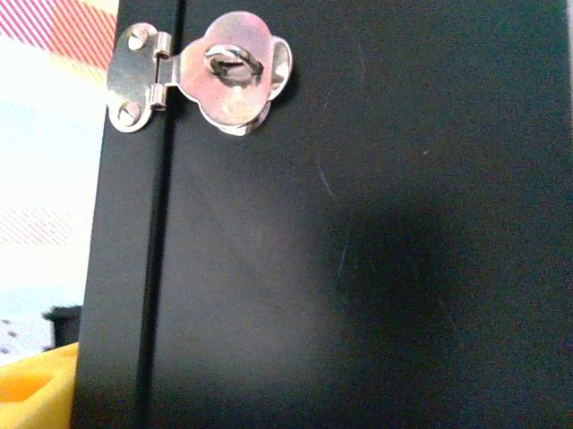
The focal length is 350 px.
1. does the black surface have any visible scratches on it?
Yes, there are a few thin light scratches on it.
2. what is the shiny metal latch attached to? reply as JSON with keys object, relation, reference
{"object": "shiny metal latch", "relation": "on", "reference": "black surface"}
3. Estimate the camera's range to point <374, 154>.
Approximately 0.063 meters.
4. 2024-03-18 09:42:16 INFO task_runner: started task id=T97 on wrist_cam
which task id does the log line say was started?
T97
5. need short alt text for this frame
A shiny metal latch on a scratched black surface, with a checked pattern and something yellow at the left edge.
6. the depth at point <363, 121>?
Approximately 0.065 meters.
